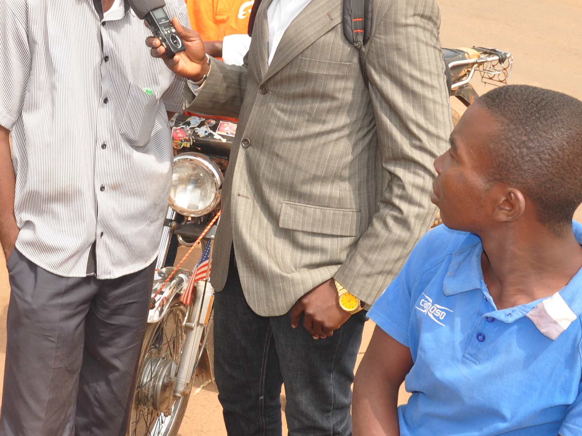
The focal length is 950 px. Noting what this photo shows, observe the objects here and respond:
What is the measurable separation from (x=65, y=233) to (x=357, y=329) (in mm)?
874

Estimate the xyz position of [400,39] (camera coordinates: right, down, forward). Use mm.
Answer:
(275, -458, 2509)

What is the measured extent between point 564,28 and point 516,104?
39.2 feet

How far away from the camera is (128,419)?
316 centimetres

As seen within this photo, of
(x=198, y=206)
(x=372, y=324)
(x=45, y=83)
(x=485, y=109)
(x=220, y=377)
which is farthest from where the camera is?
(x=372, y=324)

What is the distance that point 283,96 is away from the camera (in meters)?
2.68

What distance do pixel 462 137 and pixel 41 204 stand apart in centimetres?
119

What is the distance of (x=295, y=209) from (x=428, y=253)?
20.7 inches

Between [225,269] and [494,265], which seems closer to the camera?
[494,265]

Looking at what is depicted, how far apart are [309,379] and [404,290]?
0.61 metres

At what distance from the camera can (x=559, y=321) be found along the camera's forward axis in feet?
6.54

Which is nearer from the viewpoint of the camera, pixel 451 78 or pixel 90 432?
pixel 90 432

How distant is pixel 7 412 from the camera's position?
2.75m

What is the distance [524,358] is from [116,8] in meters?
1.42

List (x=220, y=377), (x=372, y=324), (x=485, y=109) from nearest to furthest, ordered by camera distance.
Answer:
(x=485, y=109) → (x=220, y=377) → (x=372, y=324)

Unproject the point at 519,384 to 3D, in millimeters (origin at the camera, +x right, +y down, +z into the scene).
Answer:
(450, 334, 2025)

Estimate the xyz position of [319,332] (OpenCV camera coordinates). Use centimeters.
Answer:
(7, 31, 263)

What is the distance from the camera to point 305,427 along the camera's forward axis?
2.79 metres

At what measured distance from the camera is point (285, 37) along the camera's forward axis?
262cm

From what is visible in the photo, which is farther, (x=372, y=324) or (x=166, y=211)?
(x=372, y=324)

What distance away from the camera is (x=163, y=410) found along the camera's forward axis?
3778mm

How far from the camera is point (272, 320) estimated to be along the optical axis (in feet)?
9.16

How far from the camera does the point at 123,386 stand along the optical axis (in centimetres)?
297
